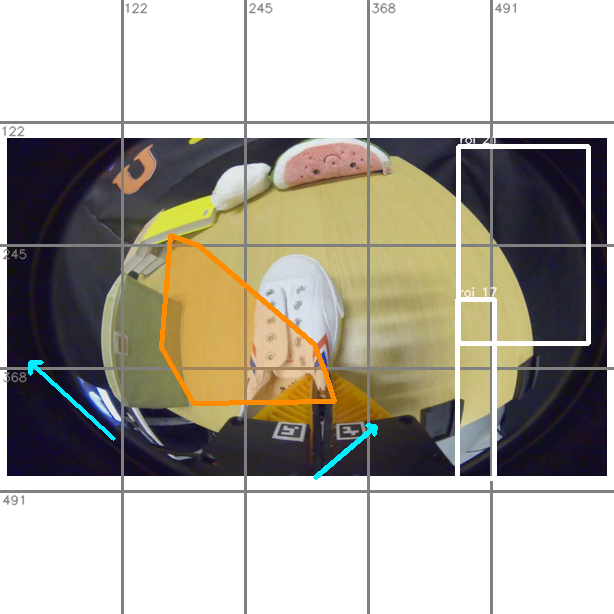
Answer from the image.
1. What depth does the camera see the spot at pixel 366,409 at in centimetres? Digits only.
8.6
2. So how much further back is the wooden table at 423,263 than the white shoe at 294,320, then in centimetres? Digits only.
4.6
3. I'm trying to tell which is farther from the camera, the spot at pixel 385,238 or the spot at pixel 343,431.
spot at pixel 385,238
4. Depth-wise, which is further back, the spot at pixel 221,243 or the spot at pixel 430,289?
spot at pixel 221,243
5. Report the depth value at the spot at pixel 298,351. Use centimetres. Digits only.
14.3
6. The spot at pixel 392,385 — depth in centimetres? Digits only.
16.1
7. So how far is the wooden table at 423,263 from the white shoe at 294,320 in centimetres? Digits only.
19.2
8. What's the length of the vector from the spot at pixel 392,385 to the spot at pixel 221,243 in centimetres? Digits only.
45.9
